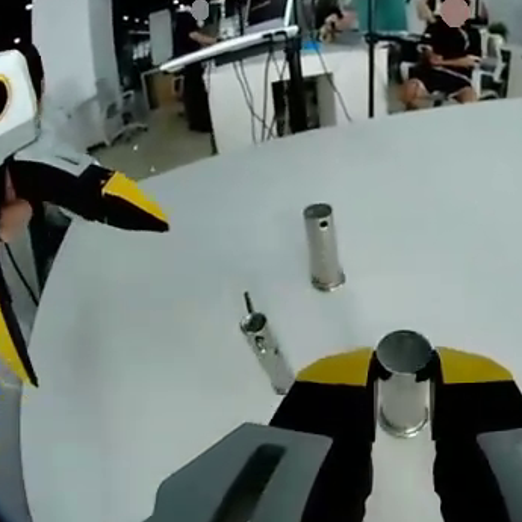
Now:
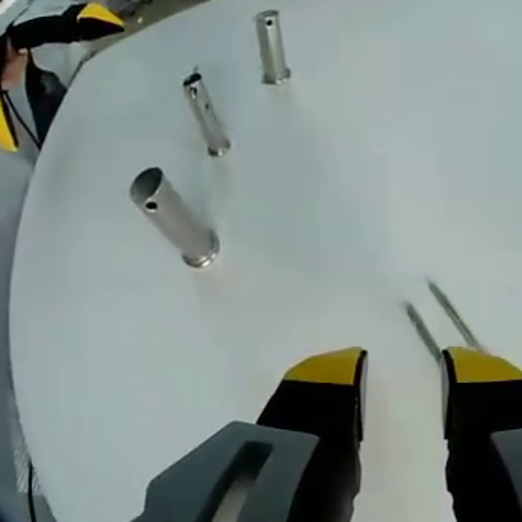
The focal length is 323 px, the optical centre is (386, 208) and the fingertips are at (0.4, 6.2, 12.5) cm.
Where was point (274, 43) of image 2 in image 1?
[328, 246]
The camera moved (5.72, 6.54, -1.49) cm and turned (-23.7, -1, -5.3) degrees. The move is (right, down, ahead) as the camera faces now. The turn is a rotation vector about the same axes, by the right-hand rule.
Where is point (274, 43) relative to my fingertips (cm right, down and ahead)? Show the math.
Match in image 1: (328, 246)
Lens distortion: too large to triangulate
Estimated depth ≈ 22.6 cm
Right of the camera ≈ -9.1 cm
Down from the camera ≈ -13.4 cm
Offset = (right, down, depth) - fingertips = (-9.1, -13.4, 22.6) - (0.4, 6.2, 12.5) = (-9.5, -19.6, 10.1) cm
Would the fingertips close on that exact spot? no
